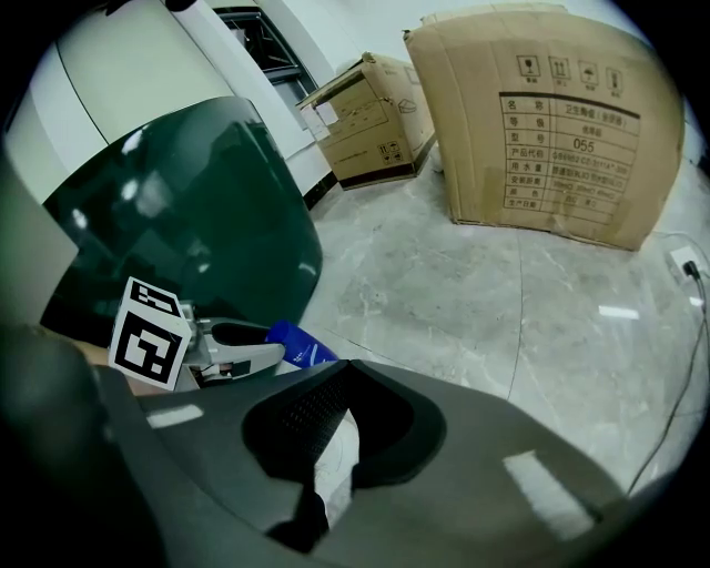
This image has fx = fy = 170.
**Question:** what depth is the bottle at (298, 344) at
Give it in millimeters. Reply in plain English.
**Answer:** From where the picture was taken, the bottle at (298, 344) is about 219 mm away.

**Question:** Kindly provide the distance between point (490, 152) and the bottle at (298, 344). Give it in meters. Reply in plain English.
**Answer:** In the real scene, point (490, 152) and the bottle at (298, 344) are separated by 0.463 m, point to point.

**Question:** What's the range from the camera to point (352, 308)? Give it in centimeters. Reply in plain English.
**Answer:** Along the camera's viewing axis, point (352, 308) is 39.8 cm out.

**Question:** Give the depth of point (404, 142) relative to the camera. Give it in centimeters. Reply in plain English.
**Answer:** The range from the camera to point (404, 142) is 54.5 cm.

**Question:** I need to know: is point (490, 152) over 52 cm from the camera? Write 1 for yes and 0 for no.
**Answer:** 0

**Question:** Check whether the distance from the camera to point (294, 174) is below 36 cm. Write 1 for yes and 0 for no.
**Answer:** 0

